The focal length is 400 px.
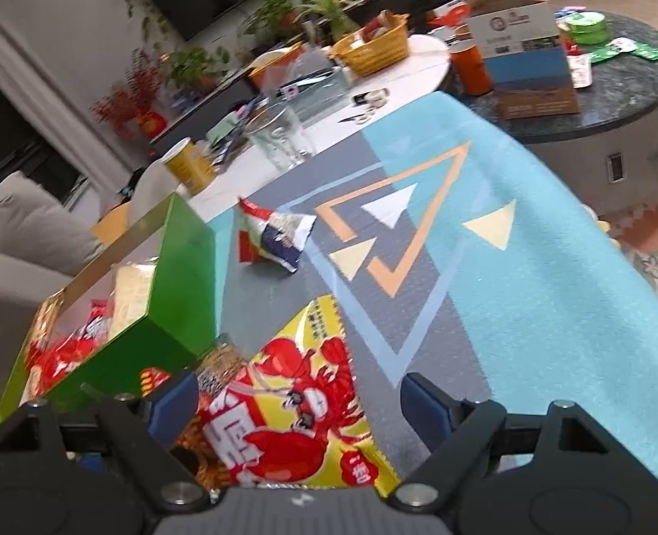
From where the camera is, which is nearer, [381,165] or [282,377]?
[282,377]

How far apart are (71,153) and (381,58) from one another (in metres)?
1.92

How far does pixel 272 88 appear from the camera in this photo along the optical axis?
2.702ft

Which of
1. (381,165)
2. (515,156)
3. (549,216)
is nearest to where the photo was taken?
(549,216)

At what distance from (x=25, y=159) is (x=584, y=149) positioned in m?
2.34

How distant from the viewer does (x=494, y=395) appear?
0.16 metres

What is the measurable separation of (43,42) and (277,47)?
4.894 ft

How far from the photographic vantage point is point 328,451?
0.13 m

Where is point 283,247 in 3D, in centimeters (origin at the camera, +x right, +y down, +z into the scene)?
(-3.4, -1.5, 29.3)

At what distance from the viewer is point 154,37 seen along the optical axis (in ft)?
6.30

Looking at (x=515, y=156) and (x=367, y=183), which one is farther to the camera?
(x=367, y=183)

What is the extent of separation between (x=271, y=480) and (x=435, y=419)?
0.08 meters

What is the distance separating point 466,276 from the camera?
20.7 centimetres

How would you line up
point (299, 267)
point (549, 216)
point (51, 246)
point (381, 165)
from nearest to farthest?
point (549, 216)
point (299, 267)
point (381, 165)
point (51, 246)

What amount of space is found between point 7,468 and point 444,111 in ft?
1.25

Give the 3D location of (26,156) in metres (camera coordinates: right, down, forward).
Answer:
(-1.613, -0.624, 1.638)

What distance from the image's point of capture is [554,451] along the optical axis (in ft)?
0.21

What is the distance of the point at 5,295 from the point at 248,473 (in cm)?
50.2

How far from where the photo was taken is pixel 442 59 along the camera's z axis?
0.69 metres

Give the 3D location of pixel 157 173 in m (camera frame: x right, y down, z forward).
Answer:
(-0.441, -0.247, 0.951)

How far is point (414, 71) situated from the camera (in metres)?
0.71

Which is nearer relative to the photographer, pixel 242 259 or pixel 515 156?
pixel 515 156

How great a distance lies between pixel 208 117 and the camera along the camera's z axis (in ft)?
6.94
